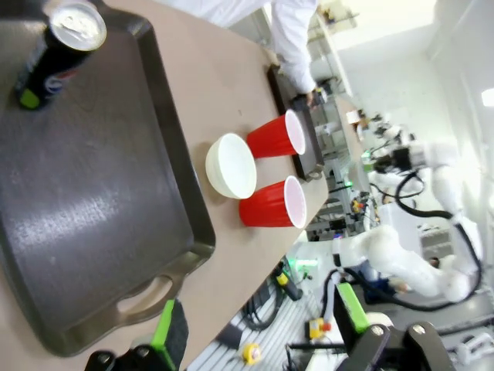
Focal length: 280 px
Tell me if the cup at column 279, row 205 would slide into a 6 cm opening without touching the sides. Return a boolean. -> false
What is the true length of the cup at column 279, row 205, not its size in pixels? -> approx. 12.9 cm
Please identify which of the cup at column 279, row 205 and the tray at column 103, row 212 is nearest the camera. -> the tray
